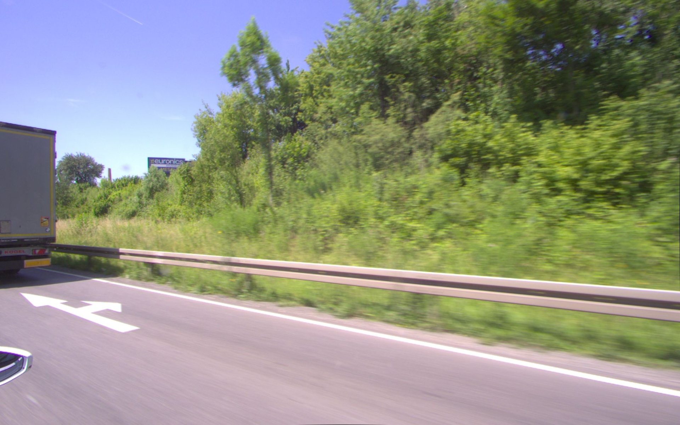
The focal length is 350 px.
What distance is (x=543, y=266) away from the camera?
6.82m

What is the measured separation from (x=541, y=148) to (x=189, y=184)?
1251 inches

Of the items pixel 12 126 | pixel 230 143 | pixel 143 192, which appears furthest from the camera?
pixel 143 192

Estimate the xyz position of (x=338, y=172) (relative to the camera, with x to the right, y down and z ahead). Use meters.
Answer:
(-0.09, -2.39, 18.57)

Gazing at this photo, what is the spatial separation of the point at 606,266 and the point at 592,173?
12.4 feet

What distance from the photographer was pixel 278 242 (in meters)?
11.5

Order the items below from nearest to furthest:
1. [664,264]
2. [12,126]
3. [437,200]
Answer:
[664,264] → [12,126] → [437,200]

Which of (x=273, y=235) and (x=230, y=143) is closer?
(x=273, y=235)

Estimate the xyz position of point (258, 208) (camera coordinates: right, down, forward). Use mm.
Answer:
(-3750, -471, 15819)

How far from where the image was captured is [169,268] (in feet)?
30.1

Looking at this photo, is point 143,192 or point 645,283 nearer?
point 645,283

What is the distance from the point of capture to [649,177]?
30.6ft

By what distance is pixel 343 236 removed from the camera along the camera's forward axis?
11020 millimetres

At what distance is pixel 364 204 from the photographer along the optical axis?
13.0 meters

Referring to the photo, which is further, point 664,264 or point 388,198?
point 388,198

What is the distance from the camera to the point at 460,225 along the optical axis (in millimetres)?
10621

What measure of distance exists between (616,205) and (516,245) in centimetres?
480

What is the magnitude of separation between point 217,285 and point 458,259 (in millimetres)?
5736

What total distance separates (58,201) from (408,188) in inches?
418

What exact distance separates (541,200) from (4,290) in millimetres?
14109

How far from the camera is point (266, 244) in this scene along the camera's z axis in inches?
481

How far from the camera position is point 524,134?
1235 cm

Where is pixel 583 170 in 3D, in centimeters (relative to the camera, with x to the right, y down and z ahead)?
(700, -135, 1003)
